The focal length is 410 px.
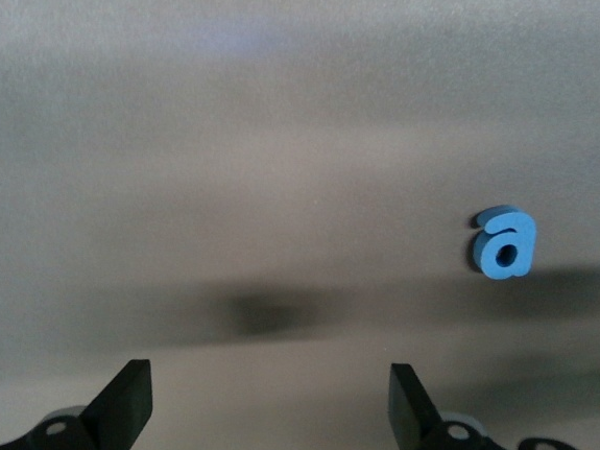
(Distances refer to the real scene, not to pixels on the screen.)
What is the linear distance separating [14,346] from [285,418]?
5.56 inches

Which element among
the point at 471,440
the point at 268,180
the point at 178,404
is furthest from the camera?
the point at 178,404

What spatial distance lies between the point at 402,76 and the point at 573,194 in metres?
0.10

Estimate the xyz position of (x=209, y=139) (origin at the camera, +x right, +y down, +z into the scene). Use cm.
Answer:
(-3.5, -3.3, 15.5)

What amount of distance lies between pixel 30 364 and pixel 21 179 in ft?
0.32

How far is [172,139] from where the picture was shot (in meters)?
0.15

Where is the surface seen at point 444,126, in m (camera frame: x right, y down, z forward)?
(0.057, -0.039, 0.159)

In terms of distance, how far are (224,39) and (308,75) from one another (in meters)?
0.03

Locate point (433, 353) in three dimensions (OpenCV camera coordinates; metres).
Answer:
(0.070, 0.067, 0.210)

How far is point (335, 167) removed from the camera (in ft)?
0.54

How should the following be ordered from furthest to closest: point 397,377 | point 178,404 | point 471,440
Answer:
point 178,404 > point 397,377 > point 471,440

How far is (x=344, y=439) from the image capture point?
0.767 feet

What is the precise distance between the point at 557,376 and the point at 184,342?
20.4 centimetres

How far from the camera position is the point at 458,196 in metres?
0.17

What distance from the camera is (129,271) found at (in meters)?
0.18

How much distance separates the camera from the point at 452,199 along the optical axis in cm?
17.3

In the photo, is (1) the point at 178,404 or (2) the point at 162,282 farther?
(1) the point at 178,404

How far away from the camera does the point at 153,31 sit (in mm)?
138

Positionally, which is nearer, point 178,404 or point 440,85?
point 440,85

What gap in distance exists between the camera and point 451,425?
0.11 m

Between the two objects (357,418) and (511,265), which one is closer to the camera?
(511,265)

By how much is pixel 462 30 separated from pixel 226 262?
0.13 meters

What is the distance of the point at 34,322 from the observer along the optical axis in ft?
0.60
